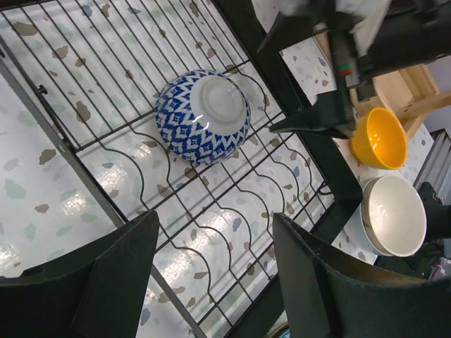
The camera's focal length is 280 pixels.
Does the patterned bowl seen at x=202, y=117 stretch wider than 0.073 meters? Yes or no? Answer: Yes
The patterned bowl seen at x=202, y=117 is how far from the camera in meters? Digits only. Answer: 0.282
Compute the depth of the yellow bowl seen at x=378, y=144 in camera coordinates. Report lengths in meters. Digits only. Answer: 0.507
